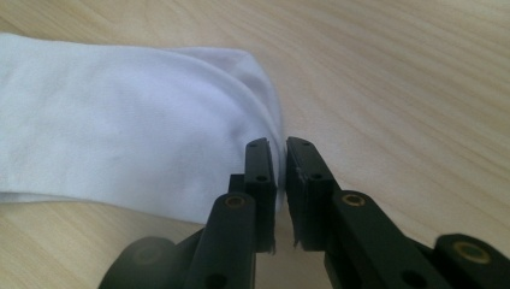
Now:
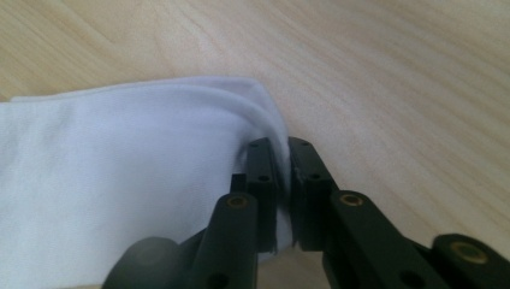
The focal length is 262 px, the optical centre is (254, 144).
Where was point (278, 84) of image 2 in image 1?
[243, 42]
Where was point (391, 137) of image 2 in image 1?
[337, 75]
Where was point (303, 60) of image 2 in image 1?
[262, 22]
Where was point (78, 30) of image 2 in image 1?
[85, 16]
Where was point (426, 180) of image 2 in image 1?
[369, 106]
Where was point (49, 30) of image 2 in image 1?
[62, 18]
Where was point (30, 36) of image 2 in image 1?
[47, 23]
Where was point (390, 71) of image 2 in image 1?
[330, 24]
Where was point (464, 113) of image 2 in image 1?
[393, 51]
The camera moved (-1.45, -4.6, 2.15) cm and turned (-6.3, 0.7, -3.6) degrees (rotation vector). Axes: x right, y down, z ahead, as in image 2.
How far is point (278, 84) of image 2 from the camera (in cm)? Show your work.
In image 1: (243, 42)
Lens distortion: small
With the camera's turn undone = (243, 42) rotated by (6.3, -0.7, 3.6) degrees = (247, 7)
Parallax in y = 7 - 84 = -77 px
Pixels from centre = 7 - 144 = -137 px
Depth = (focal length × move down - pixels from centre × move ahead) / parallax = (262 × (-4.6) - (-137) × 2.15) / (-77) = (-1205.2 - (-294.55)) / (-77) = -910.65 / (-77) = 11.8 cm
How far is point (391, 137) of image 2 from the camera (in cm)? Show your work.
In image 1: (337, 75)
Lens distortion: small
With the camera's turn undone = (337, 75) rotated by (6.3, -0.7, 3.6) degrees = (342, 49)
Parallax in y = 49 - 137 = -88 px
Pixels from centre = 49 - 144 = -95 px
Depth = (focal length × move down - pixels from centre × move ahead) / parallax = (262 × (-4.6) - (-95) × 2.15) / (-88) = (-1205.2 - (-204.25)) / (-88) = -1000.95 / (-88) = 11.4 cm
